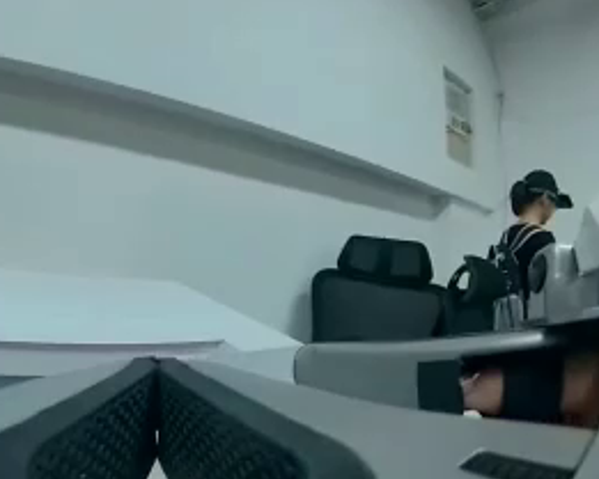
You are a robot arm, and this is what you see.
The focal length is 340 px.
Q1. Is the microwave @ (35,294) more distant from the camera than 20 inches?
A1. No.

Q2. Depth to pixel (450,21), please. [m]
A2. Approximately 2.231 meters.

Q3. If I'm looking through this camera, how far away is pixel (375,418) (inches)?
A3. Around 3.2 inches.

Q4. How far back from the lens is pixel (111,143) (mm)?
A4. Looks like 892 millimeters.

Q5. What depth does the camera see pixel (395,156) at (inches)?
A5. Looks like 65.8 inches.

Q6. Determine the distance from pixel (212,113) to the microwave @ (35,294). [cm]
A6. Looks like 83.8 centimeters.

